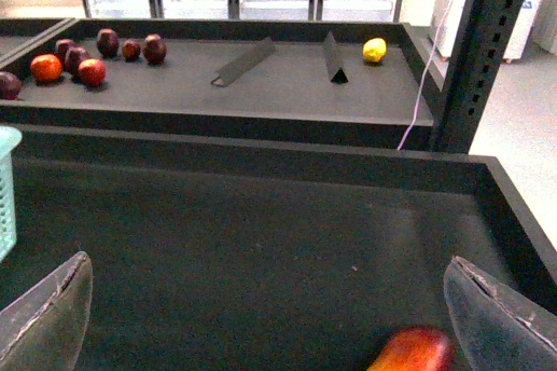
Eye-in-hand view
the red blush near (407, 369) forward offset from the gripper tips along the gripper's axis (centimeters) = 20.9
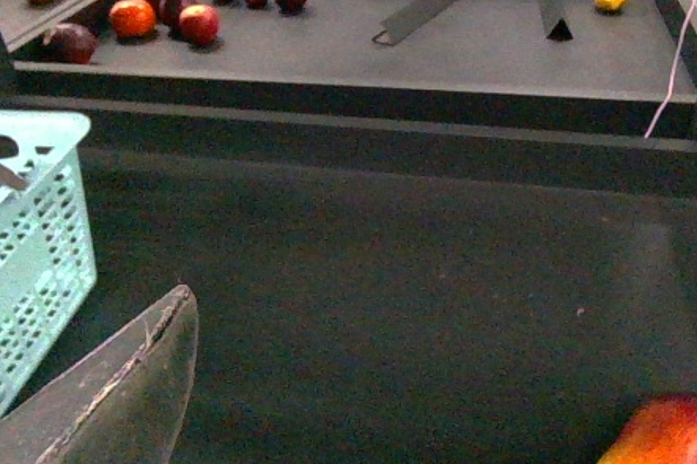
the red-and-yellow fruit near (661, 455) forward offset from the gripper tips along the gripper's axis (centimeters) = 21.0
